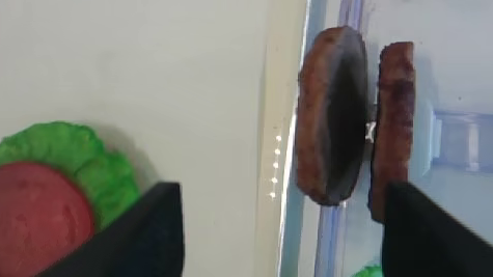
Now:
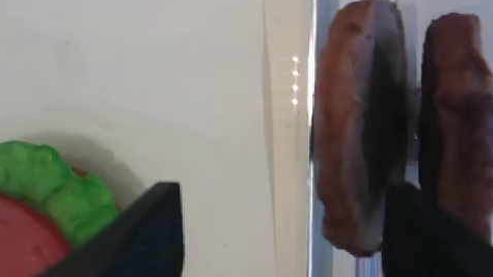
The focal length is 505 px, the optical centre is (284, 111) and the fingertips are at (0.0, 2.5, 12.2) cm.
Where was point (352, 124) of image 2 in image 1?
[322, 99]
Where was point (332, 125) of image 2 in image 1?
[309, 98]
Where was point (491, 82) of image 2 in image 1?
[413, 75]
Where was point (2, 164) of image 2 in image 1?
[47, 139]
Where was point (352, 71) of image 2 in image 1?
[325, 64]
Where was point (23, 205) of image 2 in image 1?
[59, 174]
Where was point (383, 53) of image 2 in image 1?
[348, 65]
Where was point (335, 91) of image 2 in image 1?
[313, 76]
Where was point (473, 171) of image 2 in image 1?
[397, 128]
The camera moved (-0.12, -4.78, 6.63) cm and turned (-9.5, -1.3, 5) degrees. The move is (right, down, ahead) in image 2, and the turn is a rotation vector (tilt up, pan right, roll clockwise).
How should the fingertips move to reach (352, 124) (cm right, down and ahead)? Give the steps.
Match in image 1: (322, 99)
Lens distortion: small
With the camera's turn undone = (322, 99) rotated by (9.5, 1.3, -5) degrees = (329, 10)
Disparity in y = 10 − 124 = -114 px
Pixels from centre = 10 − 111 = -101 px
Depth = (focal length × move down − pixels from centre × move ahead) ÷ disparity = (505 × (-4.78) − (-101) × 6.63) ÷ (-114) = (-2413.9 − (-669.63)) ÷ (-114) = -1744.27 ÷ (-114) = 15.3 cm
Right of the camera = (x − centre x) × depth ÷ focal length = (352 − 284) × 15.3 ÷ 505 = 2.1 cm
Down from the camera = (y − centre y) × depth ÷ focal length = (124 − 111) × 15.3 ÷ 505 = 0.4 cm
From the fingertips = (right, down, depth) − fingertips = (2.1, 0.4, 15.3) − (0.0, 2.5, 12.2) = (2.1, -2.1, 3.1) cm
Between the fingers? no
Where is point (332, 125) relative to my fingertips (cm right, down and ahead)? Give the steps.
Match in image 1: (309, 98)
Lens distortion: small
With the camera's turn undone = (309, 98) rotated by (9.5, 1.3, -5) degrees = (316, 10)
Disparity in y = 10 − 125 = -115 px
Pixels from centre = 10 − 111 = -101 px
Depth = (focal length × move down − pixels from centre × move ahead) ÷ disparity = (505 × (-4.78) − (-101) × 6.63) ÷ (-115) = (-2413.9 − (-669.63)) ÷ (-115) = -1744.27 ÷ (-115) = 15.2 cm
Right of the camera = (x − centre x) × depth ÷ focal length = (332 − 284) × 15.2 ÷ 505 = 1.4 cm
Down from the camera = (y − centre y) × depth ÷ focal length = (125 − 111) × 15.2 ÷ 505 = 0.4 cm
From the fingertips = (right, down, depth) − fingertips = (1.4, 0.4, 15.2) − (0.0, 2.5, 12.2) = (1.4, -2.1, 3.0) cm
Between the fingers? no
